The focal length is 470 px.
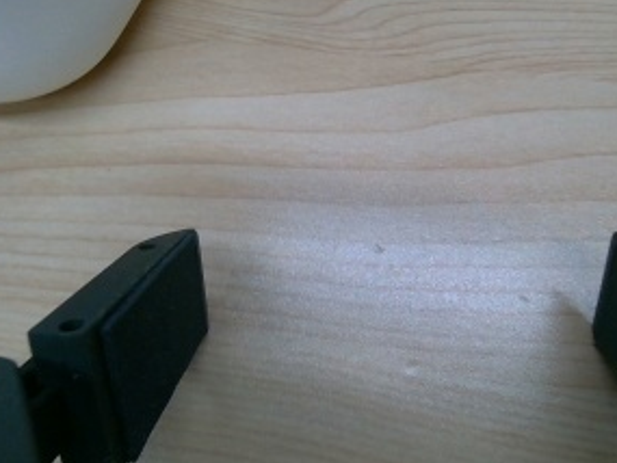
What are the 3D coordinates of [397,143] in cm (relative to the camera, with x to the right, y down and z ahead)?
(2.3, -2.3, 12.1)

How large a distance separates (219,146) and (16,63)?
1.87 inches

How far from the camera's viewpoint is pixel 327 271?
0.107 metres

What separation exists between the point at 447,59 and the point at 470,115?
0.070 feet

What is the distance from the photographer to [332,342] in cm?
9.9

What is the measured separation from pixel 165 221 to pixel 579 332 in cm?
9.7

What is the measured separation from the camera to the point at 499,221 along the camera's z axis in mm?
109

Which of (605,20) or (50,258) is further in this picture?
(605,20)

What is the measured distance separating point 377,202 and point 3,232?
0.089 m

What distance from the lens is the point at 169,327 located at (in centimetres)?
7.9

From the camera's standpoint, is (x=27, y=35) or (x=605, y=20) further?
(x=605, y=20)

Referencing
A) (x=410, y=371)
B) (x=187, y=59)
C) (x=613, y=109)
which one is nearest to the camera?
(x=410, y=371)

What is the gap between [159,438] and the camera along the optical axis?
0.309ft

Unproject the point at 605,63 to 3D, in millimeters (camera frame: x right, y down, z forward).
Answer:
(86, -49, 128)

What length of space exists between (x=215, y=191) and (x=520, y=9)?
0.109m

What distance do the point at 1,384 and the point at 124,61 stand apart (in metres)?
0.106

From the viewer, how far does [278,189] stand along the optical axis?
11.8 cm

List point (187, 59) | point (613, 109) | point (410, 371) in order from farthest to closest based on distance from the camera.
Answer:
point (187, 59) > point (613, 109) > point (410, 371)

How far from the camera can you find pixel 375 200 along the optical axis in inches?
4.51

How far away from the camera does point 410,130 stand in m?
0.123

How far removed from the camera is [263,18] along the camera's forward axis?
0.483ft

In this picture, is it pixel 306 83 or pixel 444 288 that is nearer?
pixel 444 288

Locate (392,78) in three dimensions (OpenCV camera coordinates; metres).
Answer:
(0.024, -0.043, 0.132)
